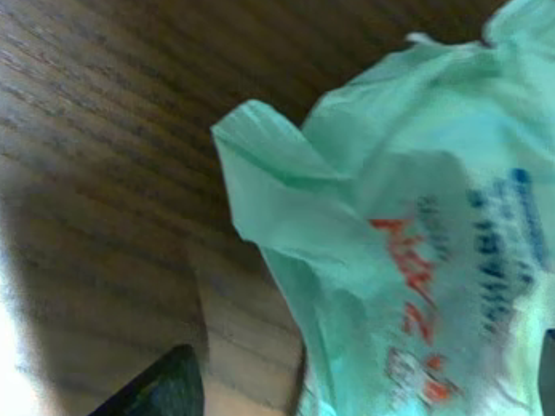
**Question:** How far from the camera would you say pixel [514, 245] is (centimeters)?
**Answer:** 8.0 cm

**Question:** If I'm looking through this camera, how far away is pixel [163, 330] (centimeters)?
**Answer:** 10.2 cm

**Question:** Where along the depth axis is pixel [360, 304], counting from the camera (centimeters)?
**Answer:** 9.0 cm

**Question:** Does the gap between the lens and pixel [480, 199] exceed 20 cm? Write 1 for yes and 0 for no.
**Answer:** 0

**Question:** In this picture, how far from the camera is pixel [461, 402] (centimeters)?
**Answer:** 8.7 cm

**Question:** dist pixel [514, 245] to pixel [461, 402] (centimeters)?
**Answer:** 2.9 cm

